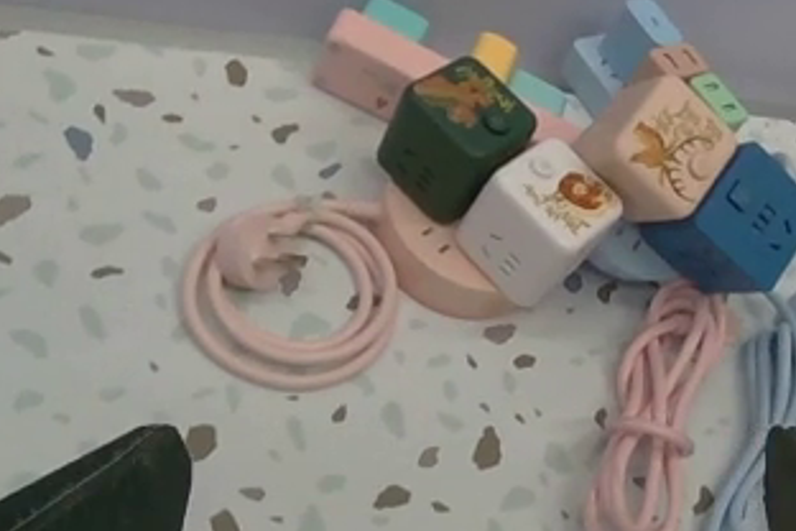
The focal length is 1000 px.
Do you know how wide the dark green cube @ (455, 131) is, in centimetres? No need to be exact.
~7 centimetres.

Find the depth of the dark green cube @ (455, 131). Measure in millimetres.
~488 millimetres.

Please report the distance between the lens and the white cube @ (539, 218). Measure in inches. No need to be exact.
~19 inches.

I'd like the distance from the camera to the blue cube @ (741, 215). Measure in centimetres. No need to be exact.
~51 centimetres.

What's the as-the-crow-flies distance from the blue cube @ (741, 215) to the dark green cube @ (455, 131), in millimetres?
~152 millimetres.

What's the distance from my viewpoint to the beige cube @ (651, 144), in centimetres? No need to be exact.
~49 centimetres.

